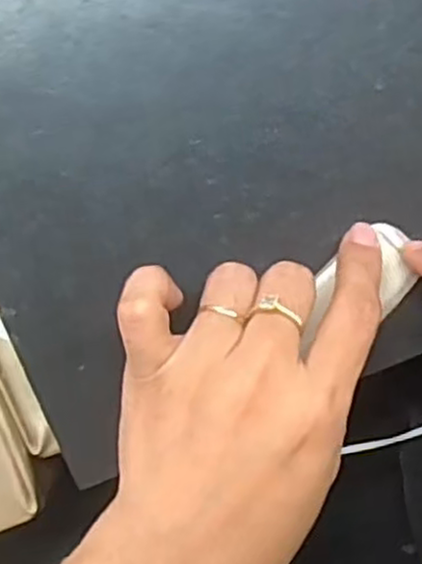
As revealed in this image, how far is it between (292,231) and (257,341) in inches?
2.41

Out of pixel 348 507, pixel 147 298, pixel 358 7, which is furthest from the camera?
pixel 348 507

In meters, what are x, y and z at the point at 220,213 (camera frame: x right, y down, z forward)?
(0.004, -0.027, 0.290)

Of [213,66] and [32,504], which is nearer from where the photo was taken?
[213,66]

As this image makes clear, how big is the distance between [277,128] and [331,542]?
0.20 metres

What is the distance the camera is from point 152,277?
25.0cm

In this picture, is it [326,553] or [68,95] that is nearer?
[68,95]

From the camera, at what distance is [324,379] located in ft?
0.79

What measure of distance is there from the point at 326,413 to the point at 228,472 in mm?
36

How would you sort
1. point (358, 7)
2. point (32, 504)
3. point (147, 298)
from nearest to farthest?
point (147, 298) < point (358, 7) < point (32, 504)

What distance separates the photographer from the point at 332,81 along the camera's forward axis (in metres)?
0.28

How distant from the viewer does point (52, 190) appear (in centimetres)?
29.1

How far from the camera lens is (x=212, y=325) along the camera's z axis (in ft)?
0.83

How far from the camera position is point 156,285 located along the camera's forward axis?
24.9 centimetres

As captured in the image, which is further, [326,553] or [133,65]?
[326,553]

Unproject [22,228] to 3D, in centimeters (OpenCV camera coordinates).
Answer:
(-7.5, -2.1, 29.2)

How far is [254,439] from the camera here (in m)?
0.23

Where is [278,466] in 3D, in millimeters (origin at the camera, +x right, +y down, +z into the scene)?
(21, 58, 235)

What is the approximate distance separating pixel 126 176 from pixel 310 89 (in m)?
0.08

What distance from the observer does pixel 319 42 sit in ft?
0.91

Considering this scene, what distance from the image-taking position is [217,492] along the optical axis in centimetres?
23.6

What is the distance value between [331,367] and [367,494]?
0.15 meters
